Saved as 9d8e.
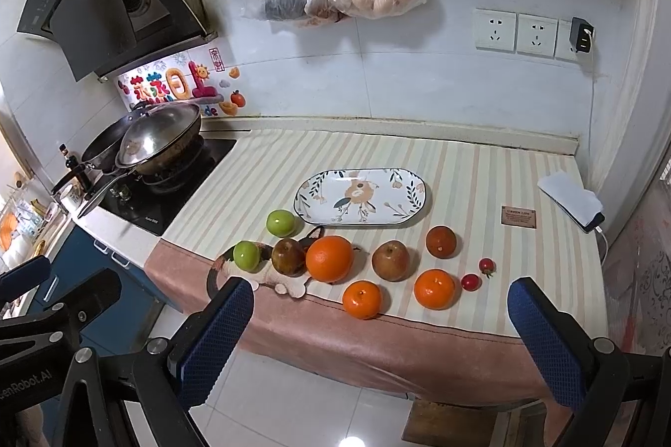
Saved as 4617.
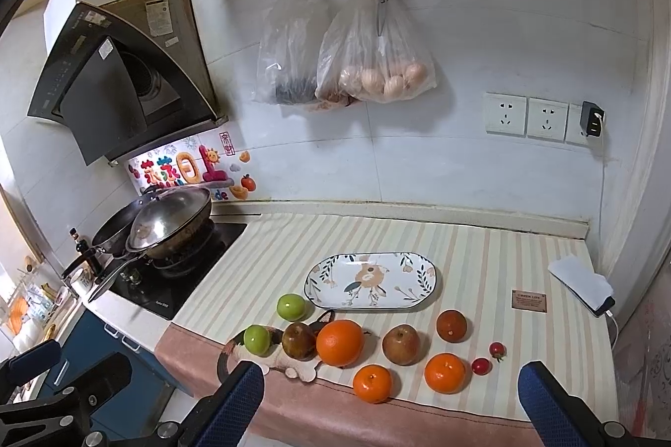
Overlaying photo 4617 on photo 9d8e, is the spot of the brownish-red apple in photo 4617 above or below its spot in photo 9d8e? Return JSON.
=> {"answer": "below"}
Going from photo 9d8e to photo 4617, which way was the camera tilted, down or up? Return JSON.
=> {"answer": "up"}
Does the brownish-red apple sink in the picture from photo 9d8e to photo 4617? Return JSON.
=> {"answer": "yes"}
